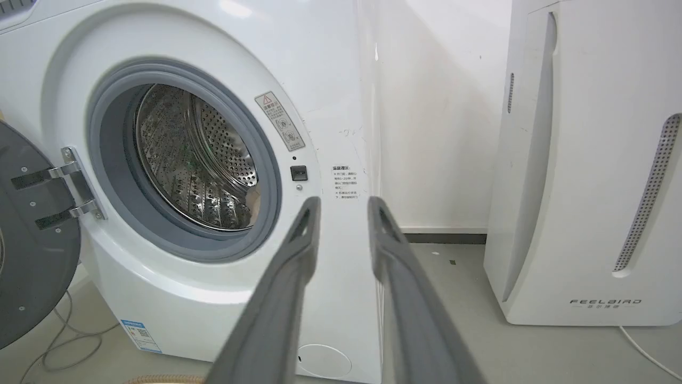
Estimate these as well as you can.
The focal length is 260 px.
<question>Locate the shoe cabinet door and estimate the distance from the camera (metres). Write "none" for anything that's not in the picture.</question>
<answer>none</answer>
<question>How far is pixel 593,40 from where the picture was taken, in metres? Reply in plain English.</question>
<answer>I'd say 0.360 m.</answer>
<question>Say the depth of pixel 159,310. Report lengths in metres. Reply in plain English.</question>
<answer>Depth: 0.545 m.</answer>
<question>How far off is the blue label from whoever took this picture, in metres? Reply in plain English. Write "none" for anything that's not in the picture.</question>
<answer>Maybe 0.612 m.</answer>
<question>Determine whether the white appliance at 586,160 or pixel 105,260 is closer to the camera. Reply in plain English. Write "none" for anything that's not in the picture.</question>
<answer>Should be the white appliance at 586,160.</answer>
